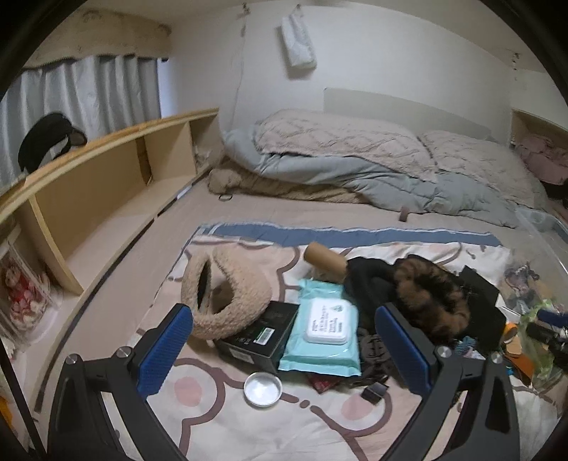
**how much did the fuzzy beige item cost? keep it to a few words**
can't tell from the photo

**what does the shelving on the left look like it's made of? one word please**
wood

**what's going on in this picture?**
a gripper with blue pads is facing a pile of assorted items on a patterned cloth, with a bed and some shelving in the background.

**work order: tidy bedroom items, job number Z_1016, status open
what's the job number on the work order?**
the job number is Z_1016.

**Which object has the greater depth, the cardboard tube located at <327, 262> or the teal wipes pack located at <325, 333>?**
The cardboard tube.

